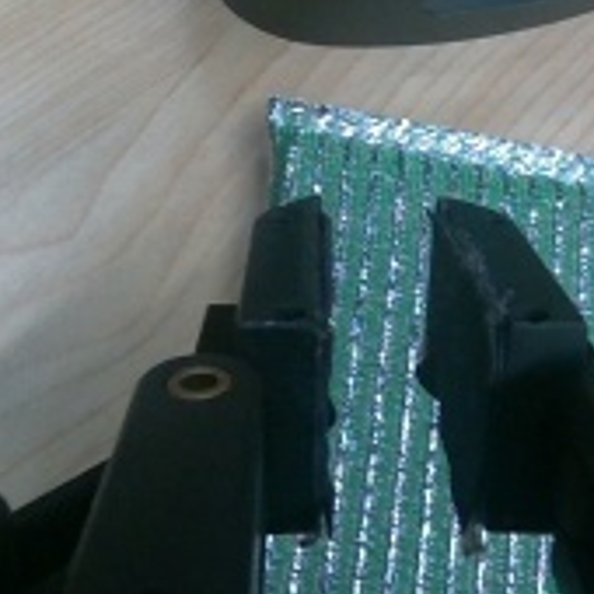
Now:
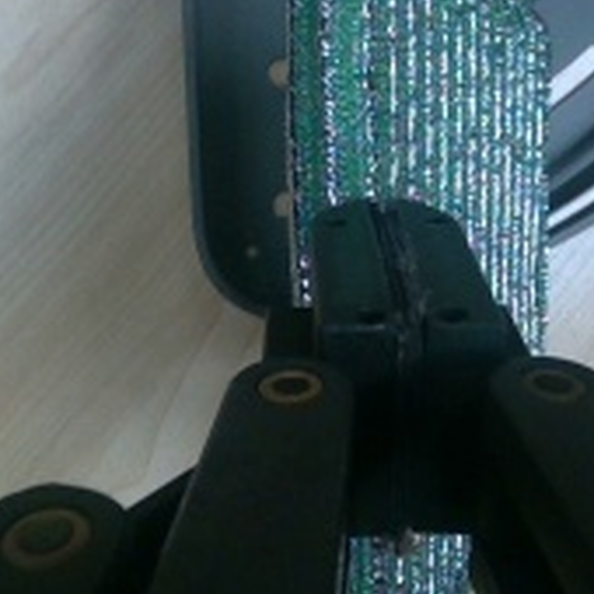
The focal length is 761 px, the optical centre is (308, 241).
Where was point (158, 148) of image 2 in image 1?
out of view
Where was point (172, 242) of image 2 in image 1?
out of view
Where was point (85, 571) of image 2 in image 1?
on the gripper
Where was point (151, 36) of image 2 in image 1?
out of view
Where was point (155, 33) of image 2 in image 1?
out of view
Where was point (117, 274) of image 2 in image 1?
out of view
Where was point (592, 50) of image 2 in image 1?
out of view
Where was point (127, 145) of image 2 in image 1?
out of view
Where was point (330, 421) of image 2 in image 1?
on the gripper
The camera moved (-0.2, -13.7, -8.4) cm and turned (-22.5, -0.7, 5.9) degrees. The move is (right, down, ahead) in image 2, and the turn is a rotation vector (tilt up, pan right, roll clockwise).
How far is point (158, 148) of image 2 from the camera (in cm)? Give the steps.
In image 1: out of view, so can't triangulate
Depth ≈ 23.4 cm
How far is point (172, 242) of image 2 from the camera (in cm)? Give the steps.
In image 1: out of view, so can't triangulate
Depth ≈ 23.8 cm
